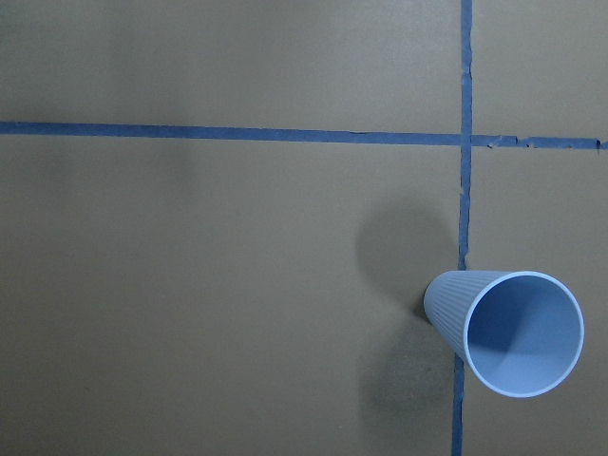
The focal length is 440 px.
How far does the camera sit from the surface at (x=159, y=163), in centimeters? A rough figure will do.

roughly 36 cm

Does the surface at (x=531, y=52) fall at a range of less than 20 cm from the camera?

no

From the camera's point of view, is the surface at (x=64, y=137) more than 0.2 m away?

yes

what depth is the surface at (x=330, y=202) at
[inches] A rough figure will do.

roughly 15 in

